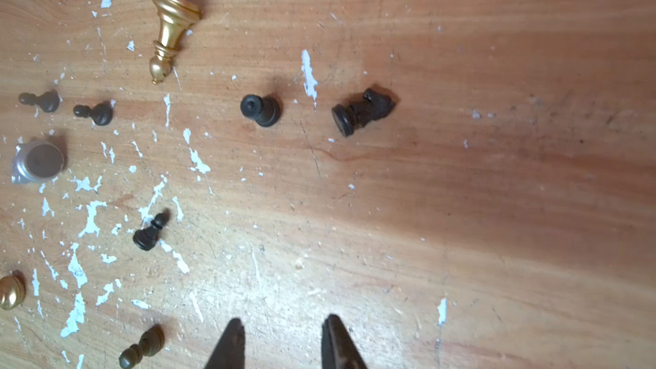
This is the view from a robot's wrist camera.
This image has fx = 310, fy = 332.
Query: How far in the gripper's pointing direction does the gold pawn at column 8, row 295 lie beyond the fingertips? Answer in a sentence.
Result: I'd say 4.5 inches.
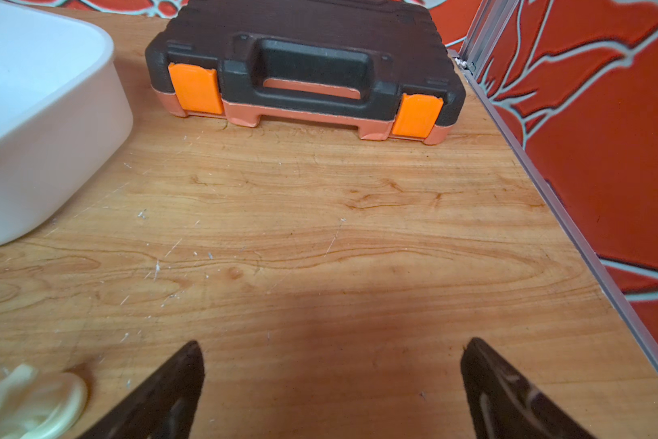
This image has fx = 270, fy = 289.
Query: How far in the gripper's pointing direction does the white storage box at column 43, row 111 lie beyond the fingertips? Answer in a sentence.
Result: I'd say 3.5 inches.
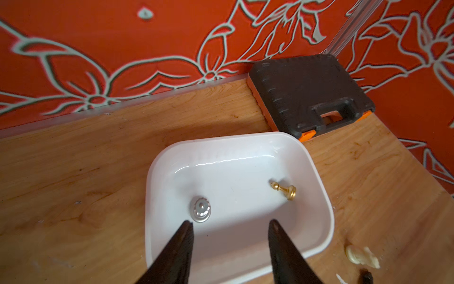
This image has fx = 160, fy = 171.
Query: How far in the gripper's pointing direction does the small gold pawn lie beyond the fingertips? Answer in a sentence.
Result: I'd say 5.5 inches.
